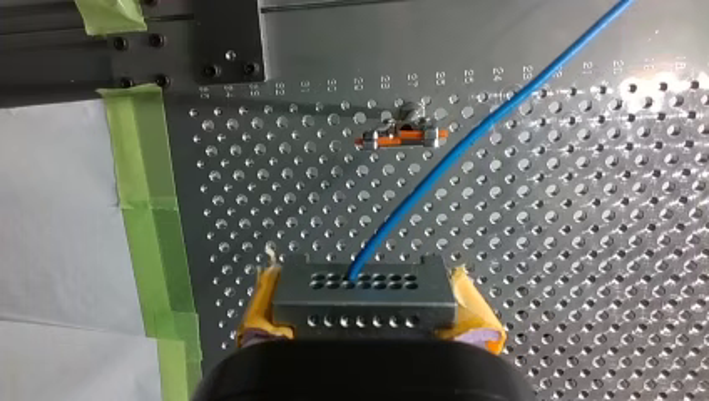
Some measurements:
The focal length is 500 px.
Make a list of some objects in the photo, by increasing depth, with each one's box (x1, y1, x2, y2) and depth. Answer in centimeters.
1. black metal bracket: [194, 0, 266, 85]; 37.3 cm
2. green tape: [99, 85, 202, 401]; 41.2 cm
3. white paper sheet: [0, 100, 144, 336]; 44.5 cm
4. white paper sheet: [0, 322, 162, 401]; 48.2 cm

